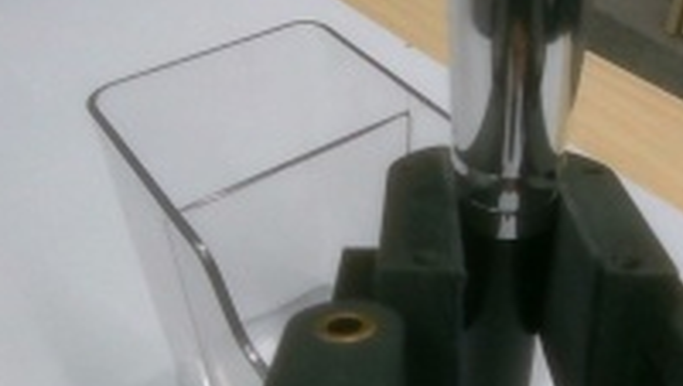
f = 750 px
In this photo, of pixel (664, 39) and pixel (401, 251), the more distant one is pixel (664, 39).
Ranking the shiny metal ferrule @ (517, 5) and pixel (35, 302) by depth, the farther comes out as pixel (35, 302).
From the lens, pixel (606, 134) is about 35.2 centimeters away.
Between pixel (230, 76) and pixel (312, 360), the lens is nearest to pixel (312, 360).
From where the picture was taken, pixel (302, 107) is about 20.0 centimeters away.
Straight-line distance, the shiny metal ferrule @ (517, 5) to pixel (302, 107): 14.1 centimeters.
